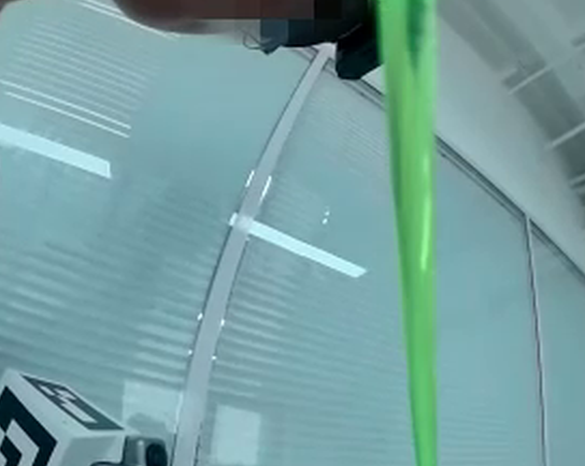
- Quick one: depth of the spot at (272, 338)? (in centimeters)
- 60.8 centimeters
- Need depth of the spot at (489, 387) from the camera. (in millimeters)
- 732 millimeters
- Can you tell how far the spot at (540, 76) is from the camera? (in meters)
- 1.747 meters
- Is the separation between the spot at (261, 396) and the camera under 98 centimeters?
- Yep
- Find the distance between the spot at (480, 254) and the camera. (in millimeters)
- 997 millimeters
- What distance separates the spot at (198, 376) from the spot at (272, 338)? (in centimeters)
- 14.6 centimeters
